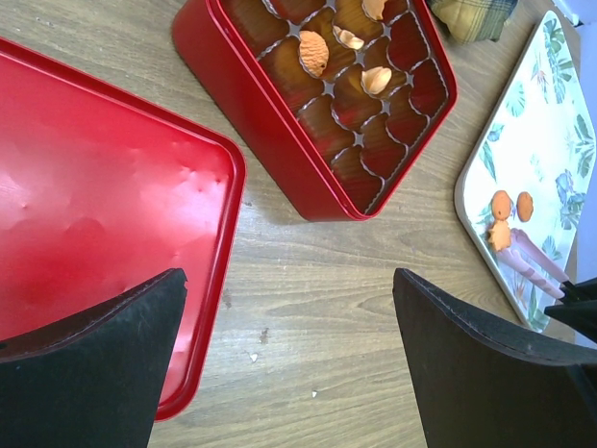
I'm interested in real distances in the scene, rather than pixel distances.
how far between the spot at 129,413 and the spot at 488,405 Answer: 9.2cm
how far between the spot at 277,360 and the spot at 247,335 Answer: 3.6cm
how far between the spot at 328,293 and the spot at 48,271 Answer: 20.3cm
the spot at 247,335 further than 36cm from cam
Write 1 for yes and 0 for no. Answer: 0
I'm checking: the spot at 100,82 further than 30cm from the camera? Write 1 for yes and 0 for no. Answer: 0
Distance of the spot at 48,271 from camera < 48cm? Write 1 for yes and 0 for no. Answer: 1
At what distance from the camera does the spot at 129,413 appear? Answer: 10.4cm
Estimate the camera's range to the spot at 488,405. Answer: 7.2cm
